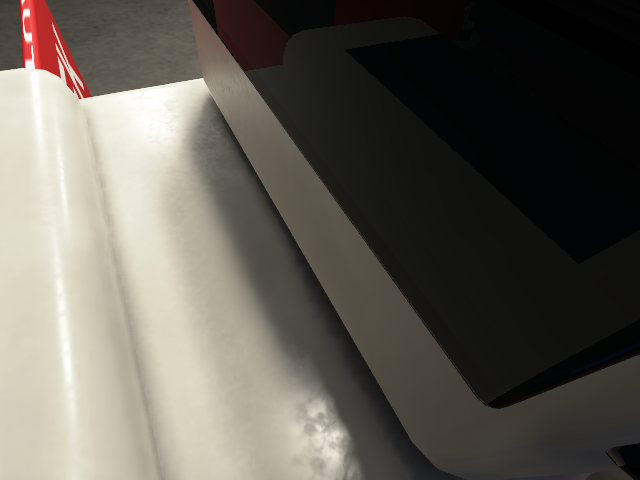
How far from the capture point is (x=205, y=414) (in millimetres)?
651

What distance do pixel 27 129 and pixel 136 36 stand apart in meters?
2.96

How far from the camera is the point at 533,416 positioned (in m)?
0.32

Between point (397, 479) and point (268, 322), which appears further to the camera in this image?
point (268, 322)

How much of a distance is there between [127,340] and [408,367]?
541mm

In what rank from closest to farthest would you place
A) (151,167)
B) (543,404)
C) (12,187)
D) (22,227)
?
(543,404), (22,227), (12,187), (151,167)

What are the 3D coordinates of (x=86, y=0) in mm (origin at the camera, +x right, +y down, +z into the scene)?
(-2405, -2466, 3521)

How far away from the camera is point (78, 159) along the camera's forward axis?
88.2 centimetres

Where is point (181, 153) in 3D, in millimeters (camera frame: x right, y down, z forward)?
(-438, -274, 1081)

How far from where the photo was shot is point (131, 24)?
3.29 meters

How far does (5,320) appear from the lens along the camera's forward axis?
56.8 centimetres

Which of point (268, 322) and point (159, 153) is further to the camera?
point (159, 153)

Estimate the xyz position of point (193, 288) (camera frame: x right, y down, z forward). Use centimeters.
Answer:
(-29.8, 11.4, 80.6)

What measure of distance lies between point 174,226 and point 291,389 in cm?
52.0

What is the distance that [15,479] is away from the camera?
0.45m

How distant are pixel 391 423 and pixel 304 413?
171 mm

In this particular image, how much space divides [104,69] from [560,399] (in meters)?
3.52

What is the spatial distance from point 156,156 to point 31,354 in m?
0.69

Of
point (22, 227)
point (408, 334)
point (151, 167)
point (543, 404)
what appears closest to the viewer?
point (543, 404)

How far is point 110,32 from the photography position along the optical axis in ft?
10.36

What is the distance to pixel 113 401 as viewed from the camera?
0.55 metres

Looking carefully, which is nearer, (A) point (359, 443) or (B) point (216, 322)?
(A) point (359, 443)

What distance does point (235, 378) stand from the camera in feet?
2.28
